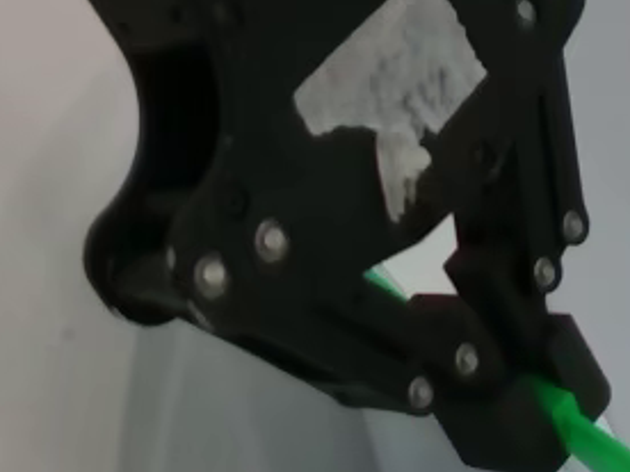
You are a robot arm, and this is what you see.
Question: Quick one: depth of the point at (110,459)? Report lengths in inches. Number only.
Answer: 13.6

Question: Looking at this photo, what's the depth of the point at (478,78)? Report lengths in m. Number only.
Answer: 0.161

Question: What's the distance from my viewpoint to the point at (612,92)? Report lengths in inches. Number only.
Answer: 20.6

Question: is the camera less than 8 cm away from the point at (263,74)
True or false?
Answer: False

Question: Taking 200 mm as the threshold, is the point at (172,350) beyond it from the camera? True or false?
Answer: True

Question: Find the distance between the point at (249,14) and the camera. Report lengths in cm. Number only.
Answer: 14.4

